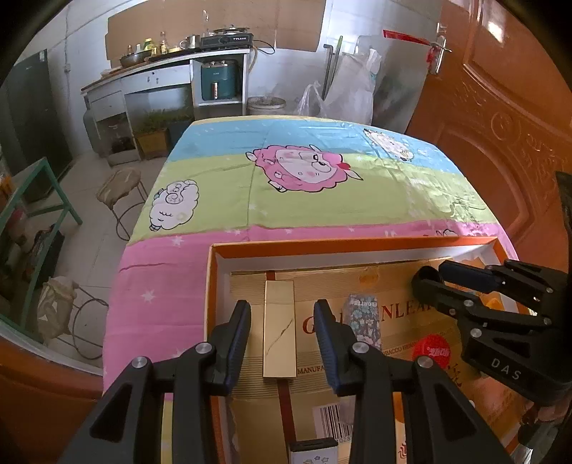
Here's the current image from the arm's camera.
Q: what depth is point (265, 107) at
(in centimeters) Reply in plain English.
A: 129.3 centimeters, roughly.
Q: what depth is point (274, 70) at
(in centimeters) Reply in plain English.
A: 128.0 centimeters, roughly.
Q: what depth is point (134, 223) at
(in centimeters) Reply in plain English.
A: 97.9 centimeters, roughly.
